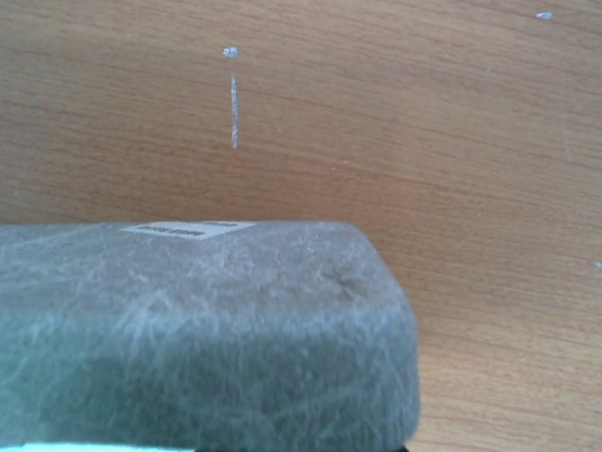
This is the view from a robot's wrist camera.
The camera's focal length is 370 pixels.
What's the camera's distance to point [433, 207]?
around 12.1 cm
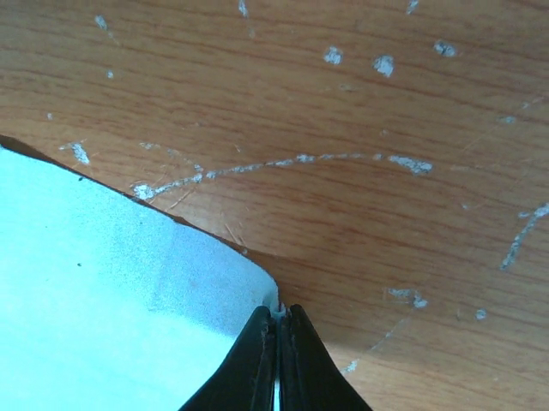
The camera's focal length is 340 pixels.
What's the camera's distance to point [451, 318]?
around 9.3 cm
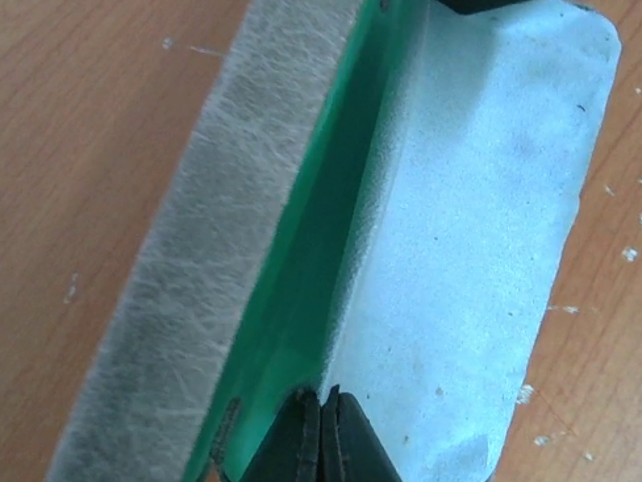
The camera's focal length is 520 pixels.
What's the camera's distance to point [633, 416]?
around 13.8 cm
